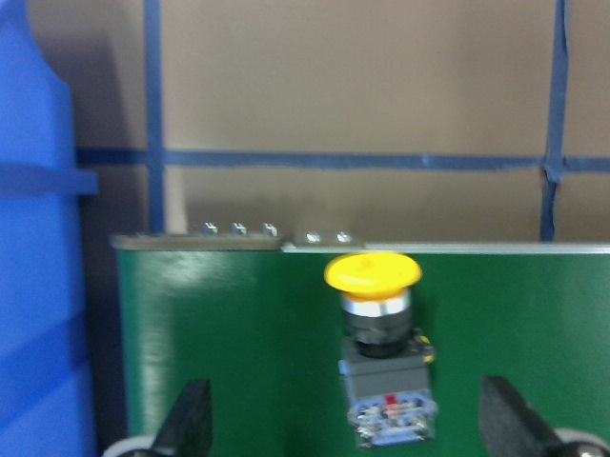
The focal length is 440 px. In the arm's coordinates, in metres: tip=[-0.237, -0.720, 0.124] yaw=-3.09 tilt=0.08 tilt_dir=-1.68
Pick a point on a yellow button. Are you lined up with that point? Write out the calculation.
Yellow button: pixel (367, 275)
Where the gripper would land: (333, 347)
Gap right in the image ≈ 0.016 m
Gap up in the image ≈ 0.035 m
Image right, in the arm's axes = (cos(yaw), sin(yaw)) = (cos(-3.09), sin(-3.09)) = (-0.999, -0.052)
Image up, in the arm's axes = (-sin(yaw), cos(yaw)) = (0.052, -0.999)
Move = gap right × image right + gap up × image up = 0.016 × (-0.999, -0.052) + 0.035 × (0.052, -0.999) = (-0.014, -0.036) m
Target = tip + move = (-0.237, -0.720) + (-0.014, -0.036) = (-0.251, -0.756) m
Distance to move = √((-0.014)² + (-0.036)²) = 0.039 m
Lined up (within 0.02 m)? 0.039 ≥ 0.02, so no
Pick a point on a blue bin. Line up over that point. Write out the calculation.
Blue bin: pixel (45, 378)
Where the gripper would land: (333, 347)
Gap right in the image ≈ -0.147 m
Gap up in the image ≈ -0.017 m
Image right, in the arm's axes = (cos(yaw), sin(yaw)) = (cos(-3.09), sin(-3.09)) = (-0.999, -0.052)
Image up, in the arm's axes = (-sin(yaw), cos(yaw)) = (0.052, -0.999)
Move = gap right × image right + gap up × image up = -0.147 × (-0.999, -0.052) + (-0.017) × (0.052, -0.999) = (0.146, 0.025) m
Target = tip + move = (-0.237, -0.720) + (0.146, 0.025) = (-0.091, -0.695) m
Distance to move = √(0.146² + 0.025²) = 0.148 m
Lined up before the move (within 0.02 m)? 0.148 ≥ 0.02, so no
